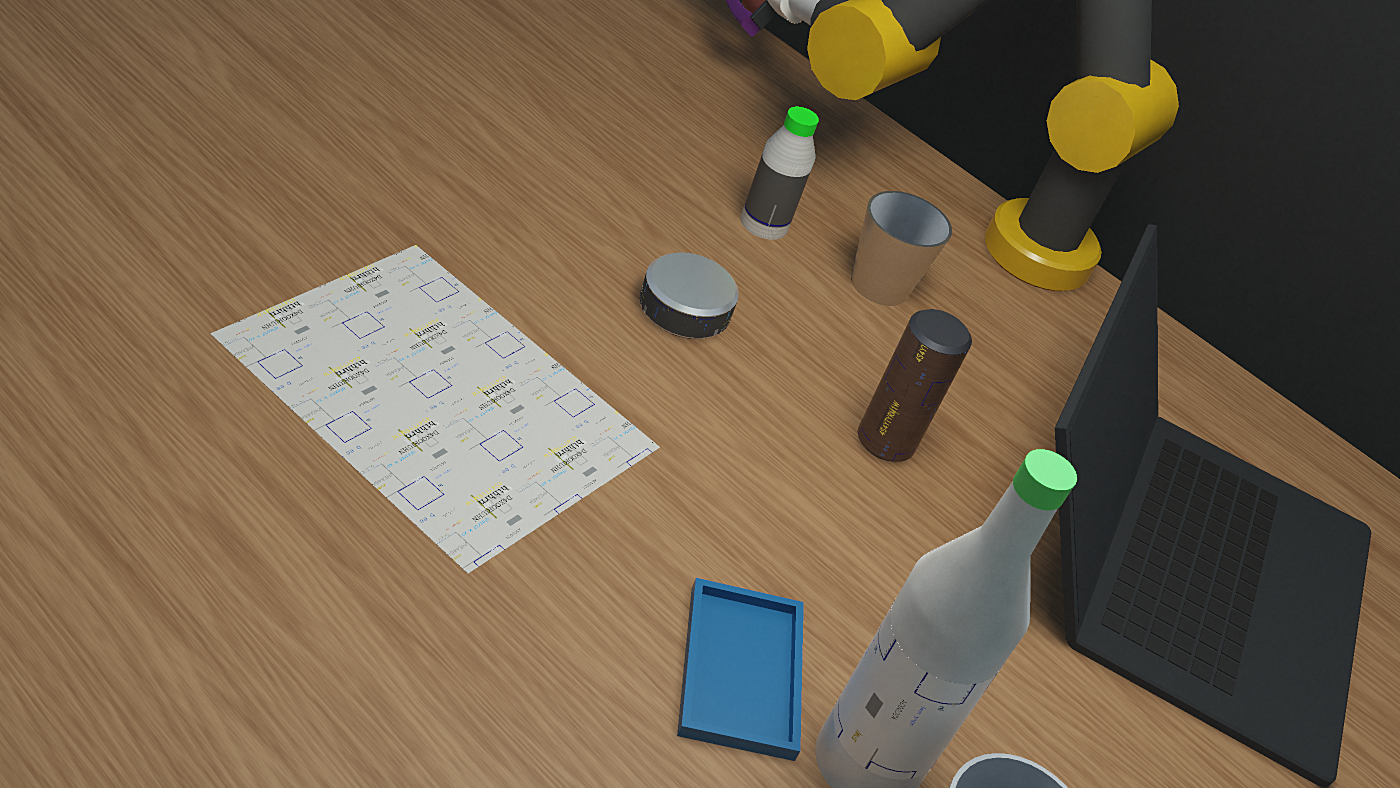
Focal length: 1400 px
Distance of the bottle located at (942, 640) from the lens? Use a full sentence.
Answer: Relative to the camera, the bottle located at (942, 640) sits at a depth of 81.9 cm.
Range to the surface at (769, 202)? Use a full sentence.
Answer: The estimated depth of the surface at (769, 202) from the camera is 134.8 cm.
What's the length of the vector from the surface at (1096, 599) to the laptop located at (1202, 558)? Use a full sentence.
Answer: distance from the surface at (1096, 599) to the laptop located at (1202, 558) is roughly 13.1 cm
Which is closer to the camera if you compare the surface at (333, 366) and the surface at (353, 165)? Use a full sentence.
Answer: Of the surface at (333, 366) and the surface at (353, 165), nearest the camera position is the surface at (333, 366).
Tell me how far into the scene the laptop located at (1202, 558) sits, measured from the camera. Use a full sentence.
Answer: The range from the camera to the laptop located at (1202, 558) is 118.7 cm.
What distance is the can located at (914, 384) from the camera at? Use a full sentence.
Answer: The distance between the camera and the can located at (914, 384) comes out to 112.7 cm.
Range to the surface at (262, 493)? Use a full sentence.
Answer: Looking through the camera, the surface at (262, 493) is about 99.5 cm away.
